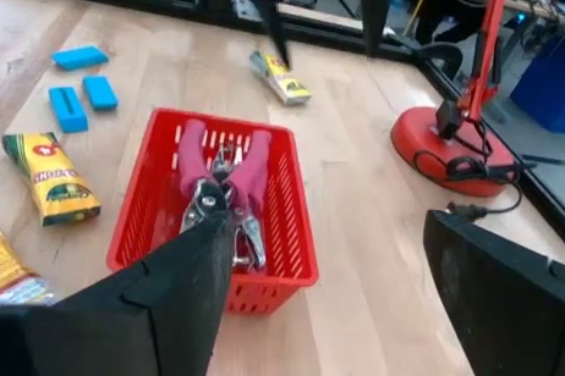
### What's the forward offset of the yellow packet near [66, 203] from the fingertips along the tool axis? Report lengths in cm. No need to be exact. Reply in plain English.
Measured along the approach axis, the fingertips are short of the yellow packet near [66, 203] by 14 cm.

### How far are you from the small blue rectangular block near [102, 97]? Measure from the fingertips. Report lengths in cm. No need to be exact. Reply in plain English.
Measured from the fingertips, the small blue rectangular block near [102, 97] is 34 cm away.

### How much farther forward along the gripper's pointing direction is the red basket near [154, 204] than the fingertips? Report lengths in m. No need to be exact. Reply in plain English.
Looking down the gripper's axis, the fingertips are behind the red basket near [154, 204] by 0.16 m.

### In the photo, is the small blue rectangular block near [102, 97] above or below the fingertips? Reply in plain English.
The small blue rectangular block near [102, 97] appears above the fingertips in the photo.

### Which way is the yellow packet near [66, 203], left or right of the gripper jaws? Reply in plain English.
With respect to the fingers, the yellow packet near [66, 203] is located on the left.

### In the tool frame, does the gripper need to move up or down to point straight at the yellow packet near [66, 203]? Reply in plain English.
In the gripper's own frame, pointing straight at the yellow packet near [66, 203] requires the gripper to move down.

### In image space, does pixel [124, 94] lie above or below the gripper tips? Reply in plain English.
Pixel [124, 94] appears above the gripper tips in the image.

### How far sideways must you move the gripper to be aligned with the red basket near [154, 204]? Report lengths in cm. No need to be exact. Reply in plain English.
Centering the tool tip on the red basket near [154, 204] calls for a sideways translation of 11 cm to the left.

